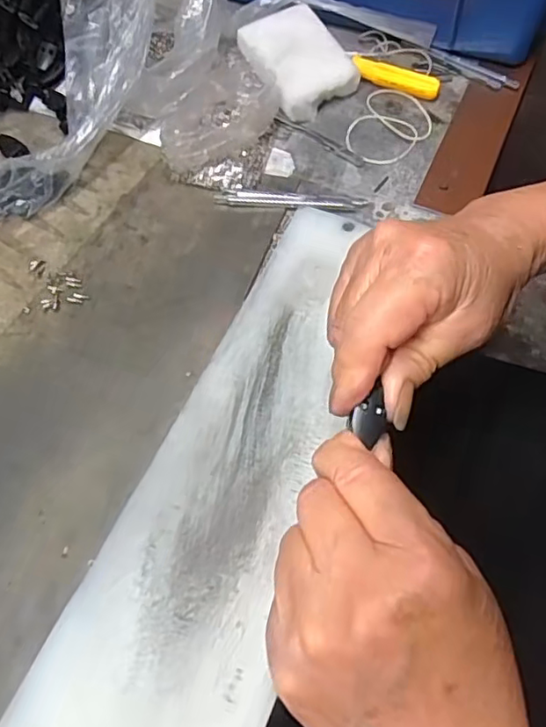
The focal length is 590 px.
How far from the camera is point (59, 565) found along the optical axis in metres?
0.288

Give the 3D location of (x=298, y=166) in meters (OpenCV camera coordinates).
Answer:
(0.018, -0.136, 0.384)

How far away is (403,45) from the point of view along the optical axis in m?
0.417

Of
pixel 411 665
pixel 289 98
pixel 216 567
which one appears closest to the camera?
pixel 411 665

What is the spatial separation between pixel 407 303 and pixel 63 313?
8.45 inches

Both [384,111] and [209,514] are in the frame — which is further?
[384,111]

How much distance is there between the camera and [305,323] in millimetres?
324

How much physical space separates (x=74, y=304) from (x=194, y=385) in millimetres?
92

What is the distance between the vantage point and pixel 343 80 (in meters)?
0.395

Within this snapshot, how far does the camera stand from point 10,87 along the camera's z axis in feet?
1.377

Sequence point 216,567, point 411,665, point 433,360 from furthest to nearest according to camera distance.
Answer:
point 216,567 → point 433,360 → point 411,665

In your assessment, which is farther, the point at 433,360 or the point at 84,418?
the point at 84,418

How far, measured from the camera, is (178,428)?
0.306 meters

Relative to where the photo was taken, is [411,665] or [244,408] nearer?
[411,665]

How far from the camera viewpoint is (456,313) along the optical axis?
0.759 feet

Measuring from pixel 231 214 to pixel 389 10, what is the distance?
0.205 m

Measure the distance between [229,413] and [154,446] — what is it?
41mm

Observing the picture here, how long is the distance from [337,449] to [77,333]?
0.184m

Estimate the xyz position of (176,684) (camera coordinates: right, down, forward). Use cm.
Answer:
(-3.7, 12.2, 26.0)

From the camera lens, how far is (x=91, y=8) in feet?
1.285

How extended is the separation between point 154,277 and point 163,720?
0.693ft

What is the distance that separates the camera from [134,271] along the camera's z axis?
13.97 inches

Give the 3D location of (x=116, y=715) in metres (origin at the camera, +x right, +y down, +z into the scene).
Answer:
(-0.059, 0.131, 0.257)
